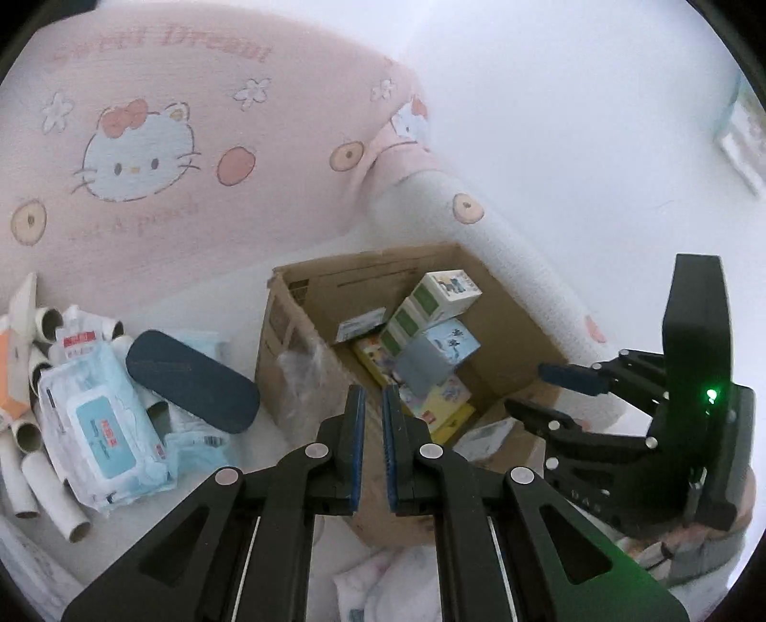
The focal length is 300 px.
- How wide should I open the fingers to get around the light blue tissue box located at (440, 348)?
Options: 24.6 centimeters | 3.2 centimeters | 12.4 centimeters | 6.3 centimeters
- 6.3 centimeters
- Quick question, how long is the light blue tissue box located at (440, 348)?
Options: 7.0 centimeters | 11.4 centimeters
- 11.4 centimeters
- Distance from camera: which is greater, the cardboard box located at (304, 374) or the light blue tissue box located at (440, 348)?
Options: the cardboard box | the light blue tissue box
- the light blue tissue box
